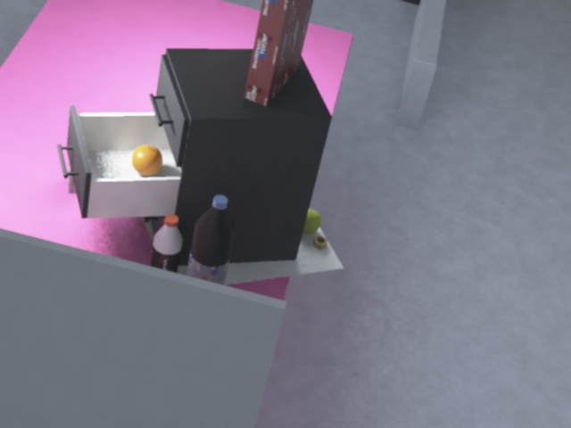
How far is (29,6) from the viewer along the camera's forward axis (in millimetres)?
4884

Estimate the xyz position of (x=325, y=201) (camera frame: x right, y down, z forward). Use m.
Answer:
(0.139, -0.042, 4.253)

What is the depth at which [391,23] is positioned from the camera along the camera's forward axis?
17.440 ft

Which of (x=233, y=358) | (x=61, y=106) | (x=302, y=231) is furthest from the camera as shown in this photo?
(x=61, y=106)

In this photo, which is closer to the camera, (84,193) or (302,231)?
(84,193)

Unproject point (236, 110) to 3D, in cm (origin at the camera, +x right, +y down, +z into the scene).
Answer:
(-10.6, -22.7, 265.9)

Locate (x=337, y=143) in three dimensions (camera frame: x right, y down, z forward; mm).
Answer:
(195, -265, 4542)

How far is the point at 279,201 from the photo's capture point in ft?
9.279

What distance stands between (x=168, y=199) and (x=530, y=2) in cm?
342.6

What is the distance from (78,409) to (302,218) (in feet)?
2.671

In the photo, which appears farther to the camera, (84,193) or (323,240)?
(323,240)

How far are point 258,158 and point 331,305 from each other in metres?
1.217

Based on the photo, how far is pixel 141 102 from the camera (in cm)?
336.6

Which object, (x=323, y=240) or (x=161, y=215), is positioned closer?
(x=161, y=215)

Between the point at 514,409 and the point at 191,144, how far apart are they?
4.999ft

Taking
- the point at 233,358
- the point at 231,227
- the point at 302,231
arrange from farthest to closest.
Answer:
the point at 302,231
the point at 231,227
the point at 233,358

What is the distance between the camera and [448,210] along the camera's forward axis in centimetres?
434.4

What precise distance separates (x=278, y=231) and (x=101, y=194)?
17.64 inches

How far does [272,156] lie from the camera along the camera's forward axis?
2731 millimetres

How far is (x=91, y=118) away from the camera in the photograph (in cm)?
284.6

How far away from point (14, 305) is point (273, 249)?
35.31 inches

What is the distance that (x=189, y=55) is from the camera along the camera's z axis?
279.3cm

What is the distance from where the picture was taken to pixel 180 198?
8.988 feet
